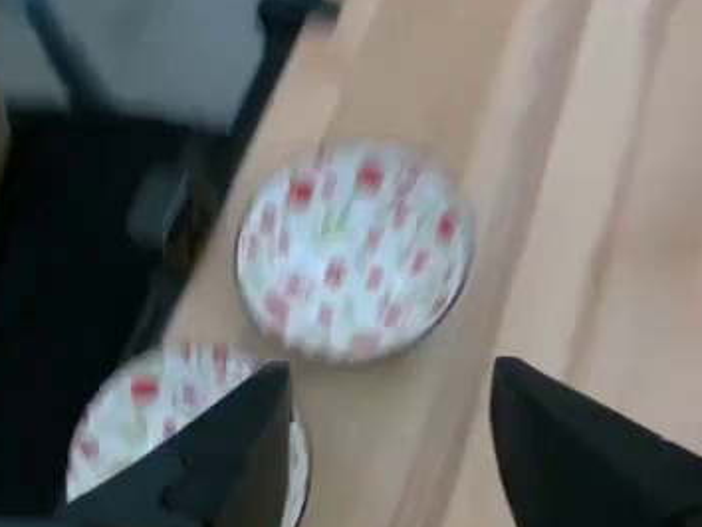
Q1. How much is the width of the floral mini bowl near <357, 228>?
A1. 12.4 cm.

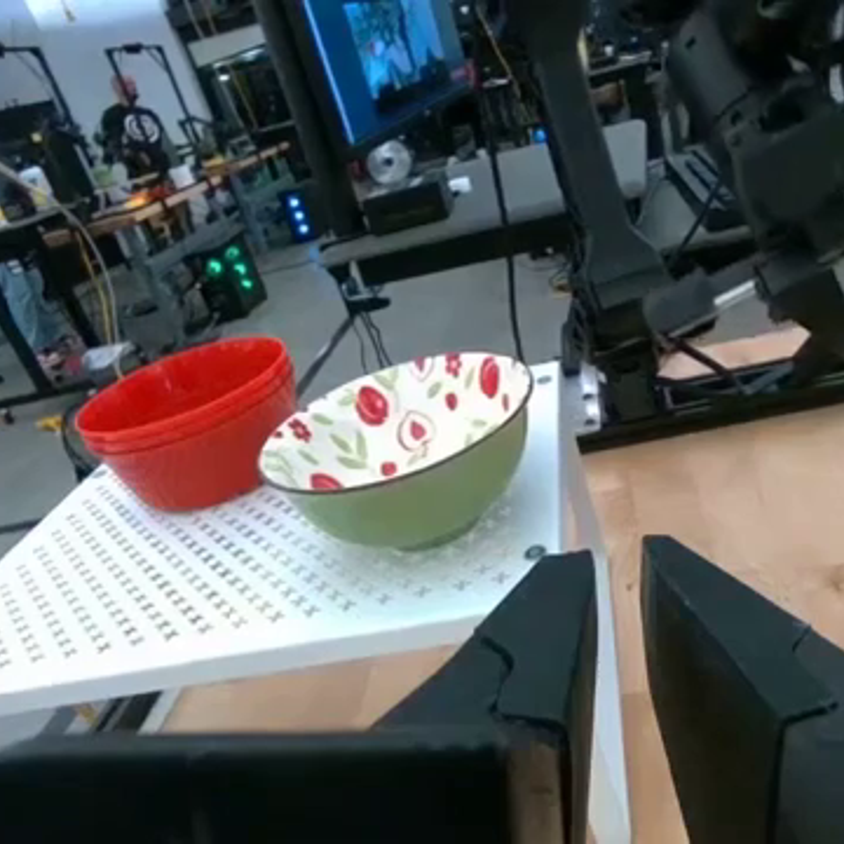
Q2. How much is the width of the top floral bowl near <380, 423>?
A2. 9.7 cm.

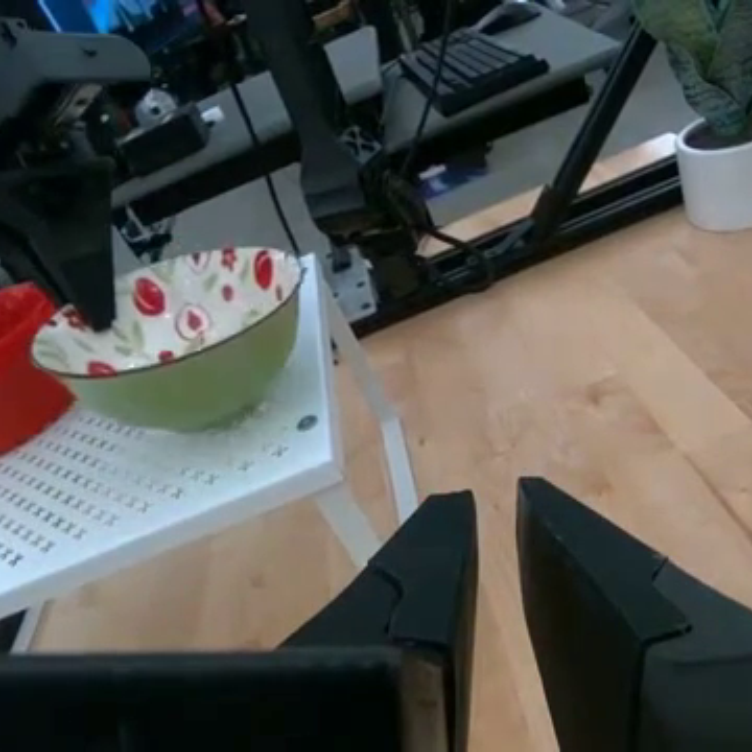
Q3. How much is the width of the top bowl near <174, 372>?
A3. 11.7 cm.

